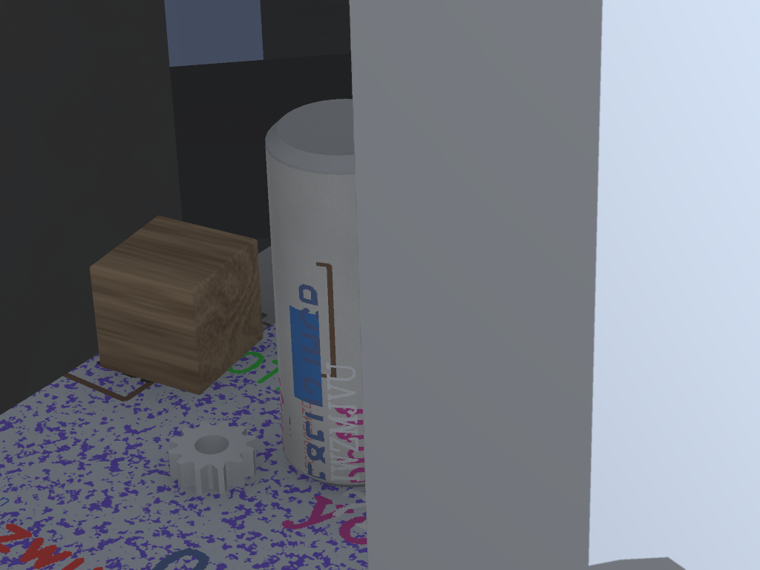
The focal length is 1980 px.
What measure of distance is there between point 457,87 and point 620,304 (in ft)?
0.227

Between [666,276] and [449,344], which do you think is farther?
[449,344]

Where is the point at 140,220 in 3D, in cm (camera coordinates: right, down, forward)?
(-16.5, -4.4, 136.5)

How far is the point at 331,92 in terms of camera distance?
2076 millimetres

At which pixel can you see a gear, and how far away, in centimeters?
[212,457], 71.8 centimeters

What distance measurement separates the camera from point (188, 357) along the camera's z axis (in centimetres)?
76.7

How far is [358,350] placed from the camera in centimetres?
68.5

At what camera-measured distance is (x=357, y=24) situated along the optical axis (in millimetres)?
502

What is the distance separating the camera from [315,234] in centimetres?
66.4

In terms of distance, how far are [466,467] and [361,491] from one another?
0.167m

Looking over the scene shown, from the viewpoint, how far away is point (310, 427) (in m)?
0.706

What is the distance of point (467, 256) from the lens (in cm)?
52.0

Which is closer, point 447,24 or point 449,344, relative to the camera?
point 447,24

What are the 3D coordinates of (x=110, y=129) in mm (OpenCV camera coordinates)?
(-179, -103, 1313)

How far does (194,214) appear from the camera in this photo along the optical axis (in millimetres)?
1843

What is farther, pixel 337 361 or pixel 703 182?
pixel 337 361

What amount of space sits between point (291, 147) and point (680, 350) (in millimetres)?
199

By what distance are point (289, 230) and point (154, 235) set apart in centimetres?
13.4
